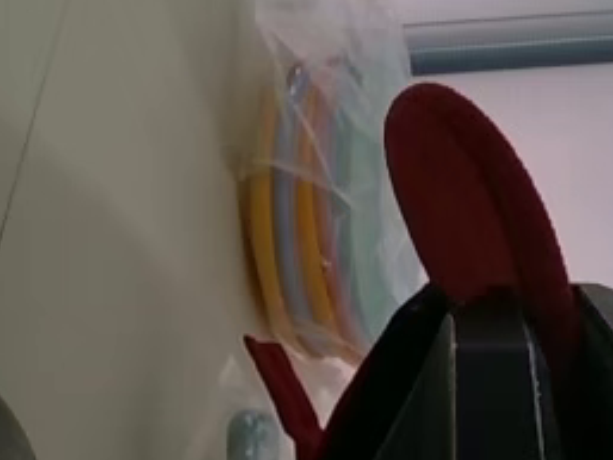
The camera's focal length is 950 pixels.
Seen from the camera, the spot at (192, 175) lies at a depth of 38.8 centimeters.
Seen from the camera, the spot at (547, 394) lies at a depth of 7.3 centimeters.
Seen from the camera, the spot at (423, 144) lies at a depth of 10.2 centimeters.
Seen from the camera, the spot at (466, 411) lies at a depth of 6.9 centimeters.
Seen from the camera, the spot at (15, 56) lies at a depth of 27.1 centimeters.
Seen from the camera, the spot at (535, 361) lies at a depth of 7.5 centimeters.
